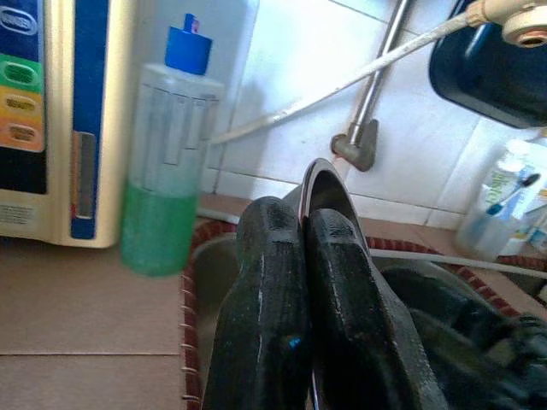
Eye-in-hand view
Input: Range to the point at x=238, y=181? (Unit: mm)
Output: The depth is 485 millimeters.
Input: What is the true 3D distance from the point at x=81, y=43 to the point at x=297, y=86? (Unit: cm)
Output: approx 28.2 centimeters
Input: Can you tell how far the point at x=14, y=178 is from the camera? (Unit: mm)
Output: Its depth is about 239 millimeters.
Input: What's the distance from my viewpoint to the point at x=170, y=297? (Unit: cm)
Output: It's roughly 29.3 centimeters from the lens.
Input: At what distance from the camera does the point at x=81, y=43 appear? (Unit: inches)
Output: The point at x=81, y=43 sits about 8.3 inches away.
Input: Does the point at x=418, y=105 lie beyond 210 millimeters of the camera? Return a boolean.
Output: True
